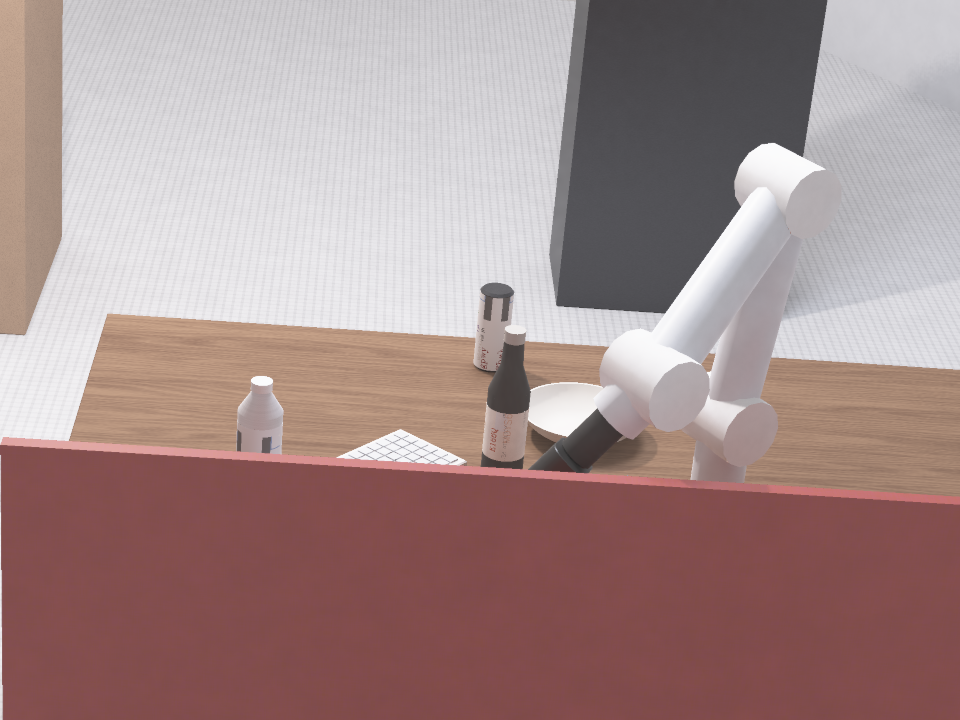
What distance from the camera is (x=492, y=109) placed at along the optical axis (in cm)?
650.8

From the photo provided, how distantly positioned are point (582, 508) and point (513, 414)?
0.463 metres

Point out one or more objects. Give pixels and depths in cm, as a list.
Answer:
- bottle (260, 419): 304.0 cm

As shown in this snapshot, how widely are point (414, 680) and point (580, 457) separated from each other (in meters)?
0.344

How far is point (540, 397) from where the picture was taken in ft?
10.995

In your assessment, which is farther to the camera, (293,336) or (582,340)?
(582,340)

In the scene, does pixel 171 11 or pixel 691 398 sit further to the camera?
pixel 171 11

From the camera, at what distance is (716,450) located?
9.642 ft

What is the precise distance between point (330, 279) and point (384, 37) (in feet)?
6.384

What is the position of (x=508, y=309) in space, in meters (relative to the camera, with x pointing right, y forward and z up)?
(0.044, 3.436, 0.078)

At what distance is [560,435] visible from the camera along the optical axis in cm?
321.9

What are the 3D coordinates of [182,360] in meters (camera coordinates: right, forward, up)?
(-0.458, 3.424, -0.001)

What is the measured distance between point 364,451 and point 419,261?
2296mm

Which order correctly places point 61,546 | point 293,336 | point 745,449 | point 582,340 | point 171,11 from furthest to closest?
point 171,11 → point 582,340 → point 293,336 → point 745,449 → point 61,546

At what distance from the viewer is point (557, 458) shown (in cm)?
274.5

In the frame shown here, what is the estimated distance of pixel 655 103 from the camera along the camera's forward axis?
5046mm

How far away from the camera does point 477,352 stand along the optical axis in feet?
11.392

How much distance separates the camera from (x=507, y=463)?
313.1 cm
